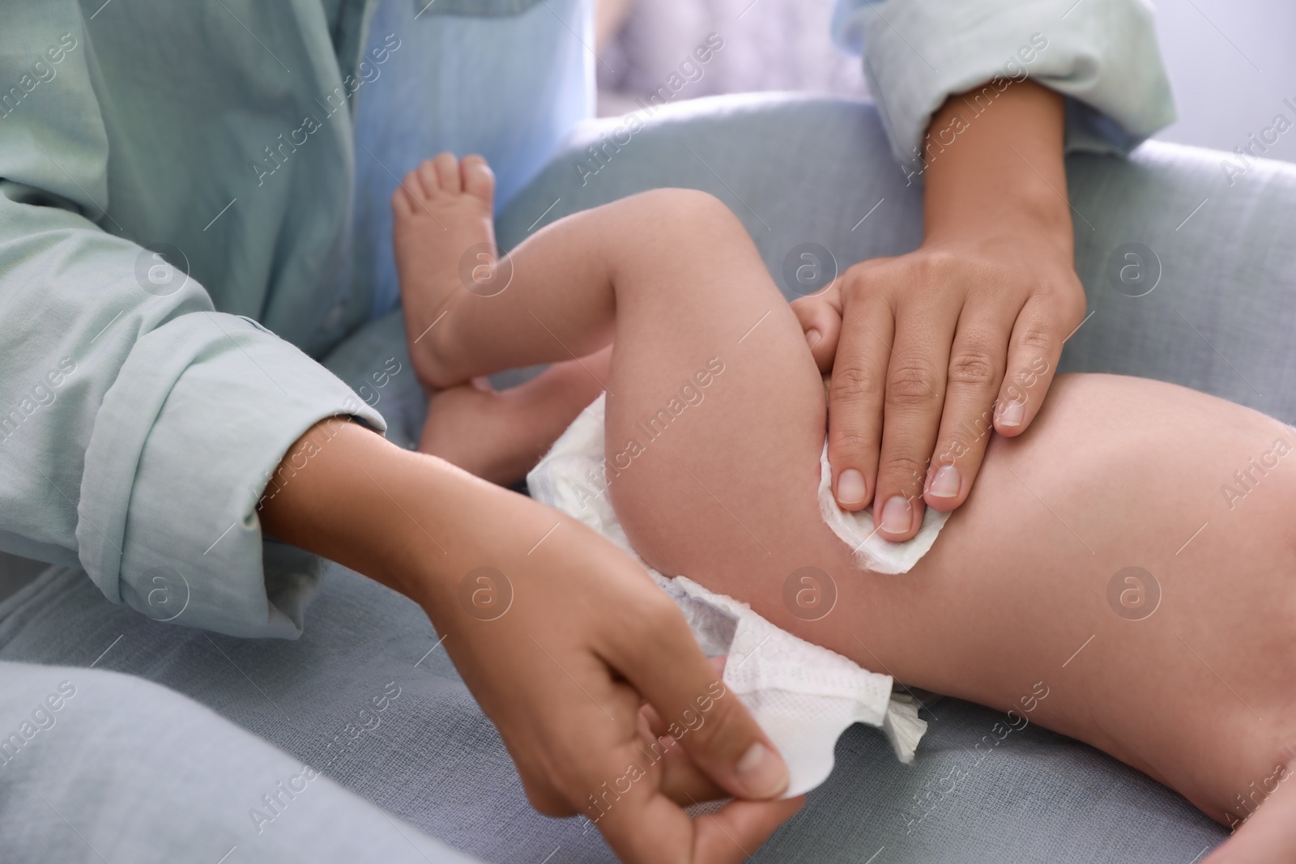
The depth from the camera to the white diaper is 0.54 metres.
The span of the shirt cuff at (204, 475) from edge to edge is 0.12 metres.
